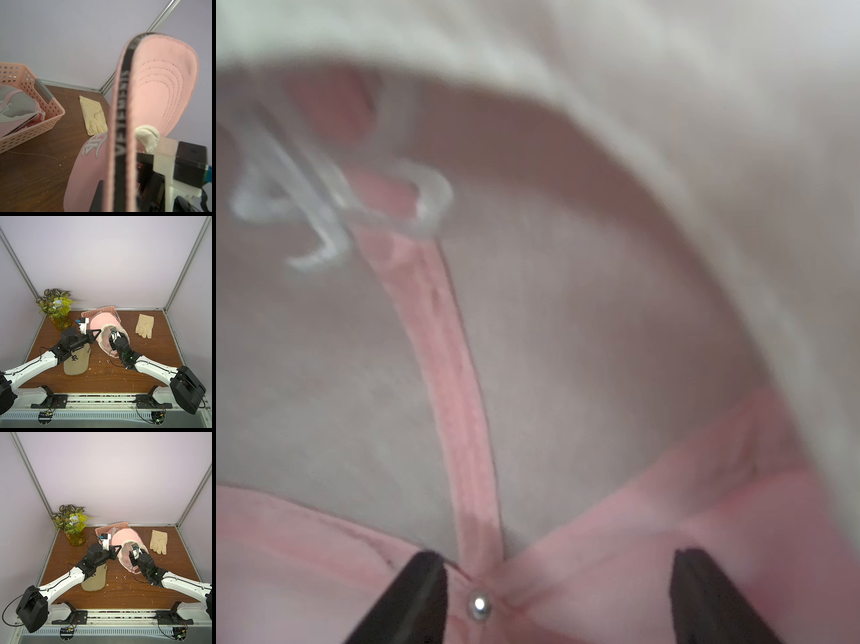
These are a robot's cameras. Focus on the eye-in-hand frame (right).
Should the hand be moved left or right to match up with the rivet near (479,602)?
Left
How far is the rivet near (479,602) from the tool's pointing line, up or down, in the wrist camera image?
2.5 centimetres down
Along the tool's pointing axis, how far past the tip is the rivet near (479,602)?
1.0 centimetres
